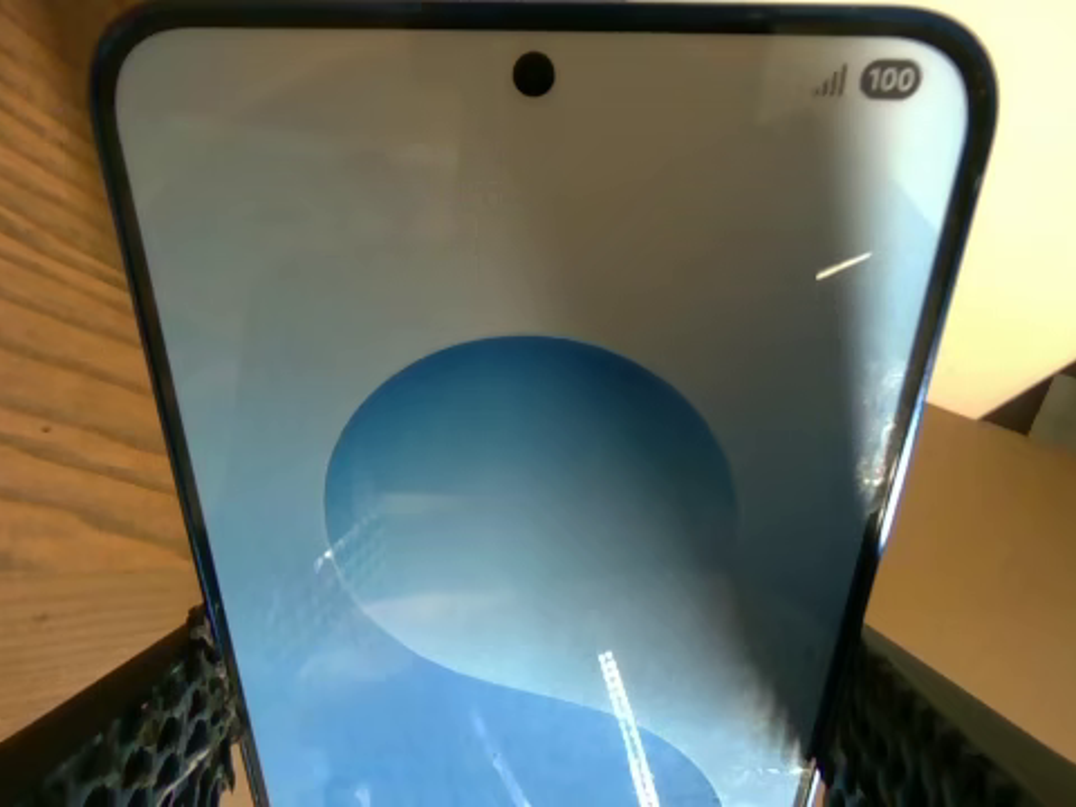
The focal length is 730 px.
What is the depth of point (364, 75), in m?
0.06
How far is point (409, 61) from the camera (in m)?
0.06
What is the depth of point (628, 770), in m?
0.09
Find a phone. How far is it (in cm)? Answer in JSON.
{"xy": [541, 243], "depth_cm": 6.7}
